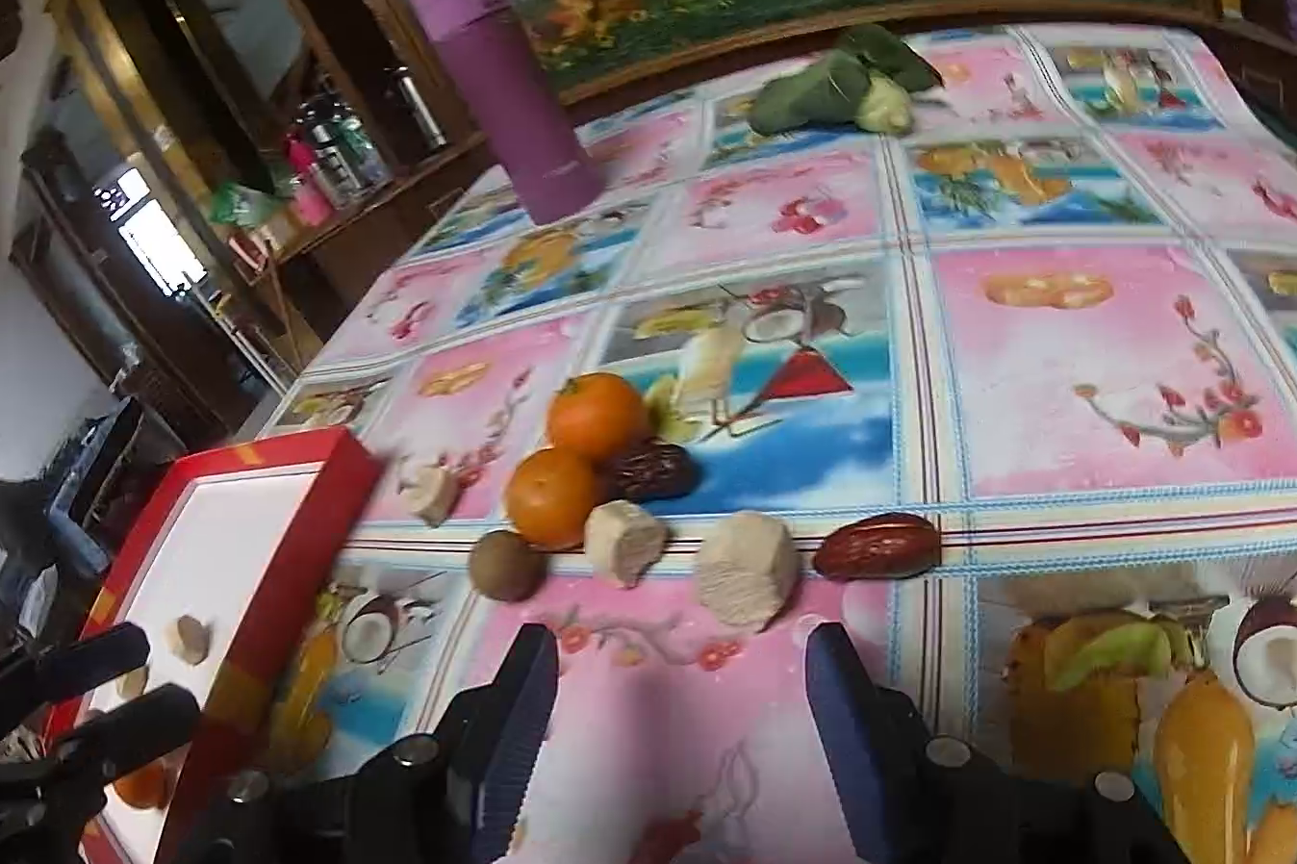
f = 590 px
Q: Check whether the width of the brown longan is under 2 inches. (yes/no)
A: Yes
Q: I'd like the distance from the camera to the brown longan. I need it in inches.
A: 7.1
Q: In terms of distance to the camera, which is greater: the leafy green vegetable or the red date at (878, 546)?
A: leafy green vegetable
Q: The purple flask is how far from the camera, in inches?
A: 13.7
